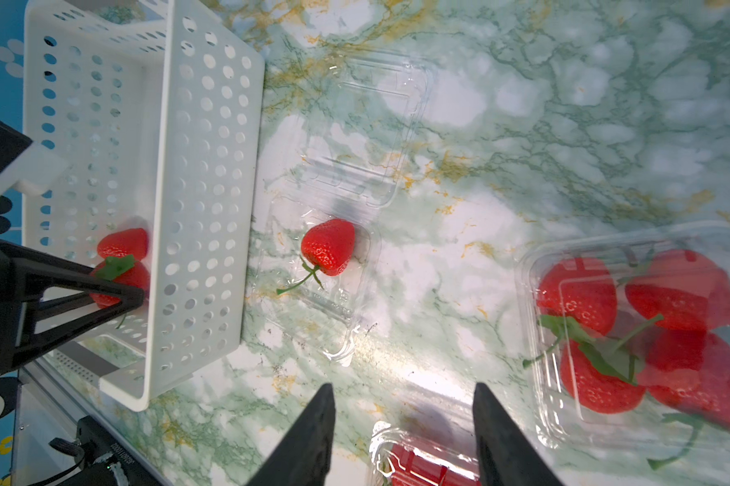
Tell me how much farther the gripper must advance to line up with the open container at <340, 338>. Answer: about 4.7 in
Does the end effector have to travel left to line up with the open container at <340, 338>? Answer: yes
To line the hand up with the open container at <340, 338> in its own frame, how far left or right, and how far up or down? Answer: left by 2.0 in, down by 3.6 in
